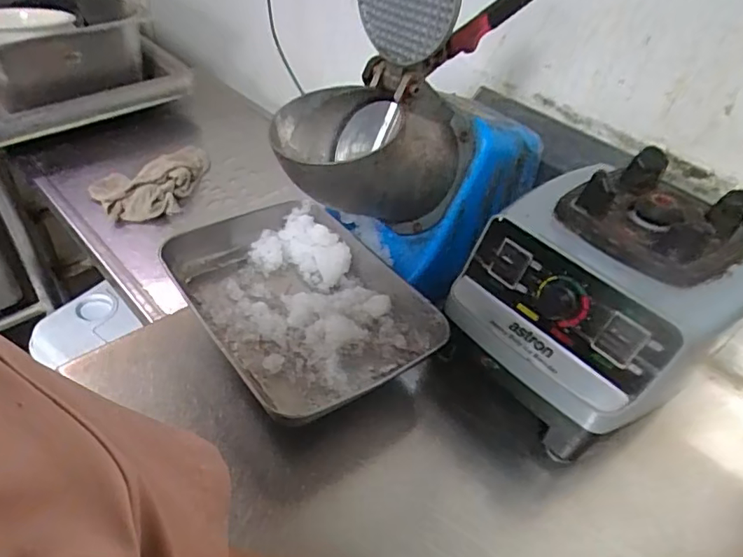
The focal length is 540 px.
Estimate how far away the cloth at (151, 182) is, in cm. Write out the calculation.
Edge pixels: (92, 200), (207, 158)
Physical size ≈ 20.1 cm
Size in pixels = sqrt((207 - 92)^2 + (200 - 158)^2) = 122 px
Distance from the camera = focal length * physical size / size in pixels = 540 * 20.1 / 122 = 89.0 cm
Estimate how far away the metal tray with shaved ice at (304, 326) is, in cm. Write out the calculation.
Edge pixels: (247, 212), (369, 392)
Physical size ≈ 21.9 cm
Size in pixels = sqrt((369 - 247)^2 + (392 - 212)^2) = 217 px
Distance from the camera = focal length * physical size / size in pixels = 540 * 21.9 / 217 = 54.5 cm
